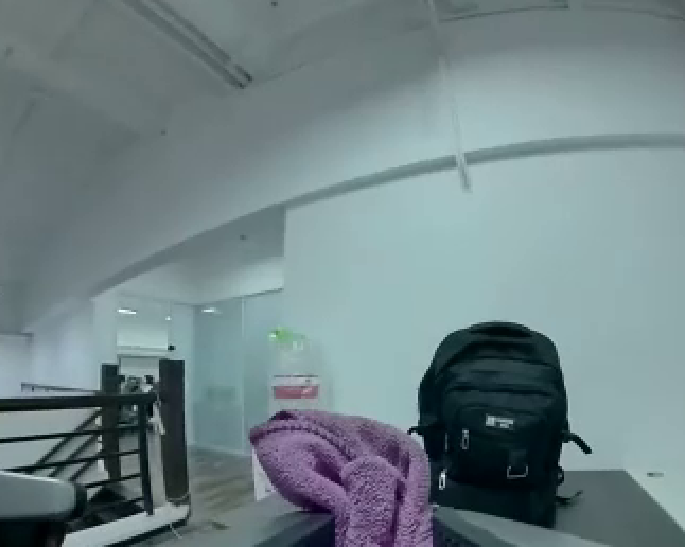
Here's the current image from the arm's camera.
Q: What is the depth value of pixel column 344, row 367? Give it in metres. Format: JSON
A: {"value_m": 1.471}
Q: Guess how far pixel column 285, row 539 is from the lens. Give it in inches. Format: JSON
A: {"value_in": 2.6}
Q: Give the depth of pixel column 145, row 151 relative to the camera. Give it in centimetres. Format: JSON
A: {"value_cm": 320.8}
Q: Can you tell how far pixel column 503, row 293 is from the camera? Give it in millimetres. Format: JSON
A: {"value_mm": 1215}
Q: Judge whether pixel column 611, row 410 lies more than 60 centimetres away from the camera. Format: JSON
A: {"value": true}
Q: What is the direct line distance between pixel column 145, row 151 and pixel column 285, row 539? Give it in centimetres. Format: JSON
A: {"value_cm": 399.9}
